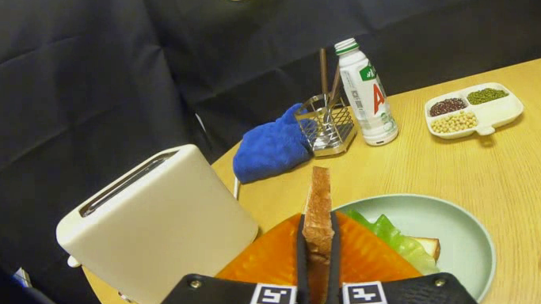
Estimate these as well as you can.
the plate at (467, 238) distance from lens (cm): 16
distance camera to the desk at (511, 174) (cm): 19
farther object (the toaster at (159, 227) | the bread slice at (320, 209)): toaster
depth of pixel (386, 18) (cm): 49
viewer distance to pixel (487, 99) (cm): 32
pixel (410, 109) depth (from camera) (cm): 49
